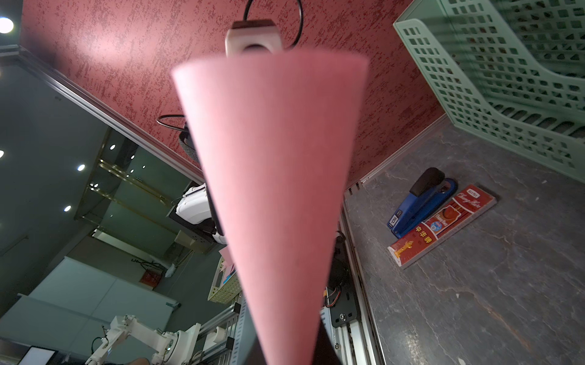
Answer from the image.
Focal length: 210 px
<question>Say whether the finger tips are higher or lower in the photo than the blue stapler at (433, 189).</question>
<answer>Lower</answer>
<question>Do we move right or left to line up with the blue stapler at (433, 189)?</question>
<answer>Right</answer>
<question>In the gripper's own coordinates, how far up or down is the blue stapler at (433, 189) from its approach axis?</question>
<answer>Down by 11.4 cm</answer>
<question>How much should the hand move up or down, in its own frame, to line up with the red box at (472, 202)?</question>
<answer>Down by 11.0 cm</answer>
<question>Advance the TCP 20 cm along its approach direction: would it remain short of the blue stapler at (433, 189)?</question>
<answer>Yes</answer>
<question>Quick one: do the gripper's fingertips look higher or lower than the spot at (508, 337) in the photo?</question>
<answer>Higher</answer>
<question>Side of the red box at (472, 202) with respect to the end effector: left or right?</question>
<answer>Right</answer>
